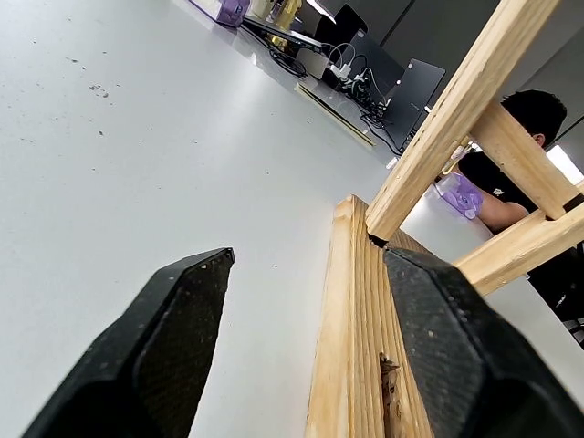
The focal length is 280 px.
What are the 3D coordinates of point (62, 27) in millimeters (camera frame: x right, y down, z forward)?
(-170, -149, 193)

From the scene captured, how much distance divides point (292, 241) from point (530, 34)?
0.576ft

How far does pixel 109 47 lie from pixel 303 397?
279 millimetres

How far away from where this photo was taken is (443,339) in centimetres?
6.2

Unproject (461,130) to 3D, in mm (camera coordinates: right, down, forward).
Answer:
(99, -66, 172)

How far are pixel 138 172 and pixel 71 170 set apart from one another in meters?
0.029

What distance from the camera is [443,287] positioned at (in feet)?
0.211

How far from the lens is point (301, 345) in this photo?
0.138 m

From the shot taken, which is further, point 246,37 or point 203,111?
point 246,37

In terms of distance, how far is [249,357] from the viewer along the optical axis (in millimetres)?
119

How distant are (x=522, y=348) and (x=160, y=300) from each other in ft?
0.242

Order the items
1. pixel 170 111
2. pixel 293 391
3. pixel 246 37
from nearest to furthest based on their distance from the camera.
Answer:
1. pixel 293 391
2. pixel 170 111
3. pixel 246 37

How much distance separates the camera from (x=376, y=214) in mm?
209

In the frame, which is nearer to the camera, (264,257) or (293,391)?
(293,391)

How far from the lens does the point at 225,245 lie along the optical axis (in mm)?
152

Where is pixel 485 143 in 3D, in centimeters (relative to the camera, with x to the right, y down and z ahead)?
(12.3, -6.2, 18.6)

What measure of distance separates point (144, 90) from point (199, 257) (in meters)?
0.185

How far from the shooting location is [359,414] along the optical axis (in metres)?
0.113

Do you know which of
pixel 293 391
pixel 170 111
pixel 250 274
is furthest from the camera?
pixel 170 111

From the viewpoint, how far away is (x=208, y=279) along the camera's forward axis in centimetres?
8.1

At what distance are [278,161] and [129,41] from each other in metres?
0.164

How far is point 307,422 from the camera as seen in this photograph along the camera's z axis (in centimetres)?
11.7

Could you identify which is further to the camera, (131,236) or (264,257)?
(264,257)
